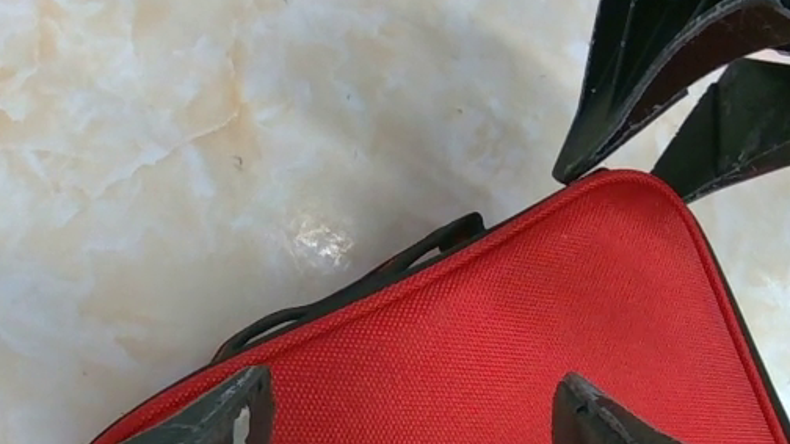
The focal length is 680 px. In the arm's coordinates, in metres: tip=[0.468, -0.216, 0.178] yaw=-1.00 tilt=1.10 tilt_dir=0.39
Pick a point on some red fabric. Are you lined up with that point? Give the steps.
Red fabric: pixel (416, 377)
Where the gripper would land if lowered vertically: (340, 405)
Gap right in the picture ≈ 0.024 m
Gap up in the picture ≈ 0.010 m
Picture right, in the arm's axes = (cos(yaw), sin(yaw)) = (cos(-1.00), sin(-1.00)) = (0.540, -0.841)
Picture up, in the arm's axes = (-sin(yaw), cos(yaw)) = (0.841, 0.540)
Move = gap right × picture right + gap up × picture up = 0.024 × (0.540, -0.841) + 0.010 × (0.841, 0.540) = (0.021, -0.015) m
Target = tip + move = (0.468, -0.216) + (0.021, -0.015) = (0.489, -0.231) m
Distance to move = √(0.021² + (-0.015)²) = 0.026 m
Lined up (within 0.02 m)? 0.026 ≥ 0.02, so no
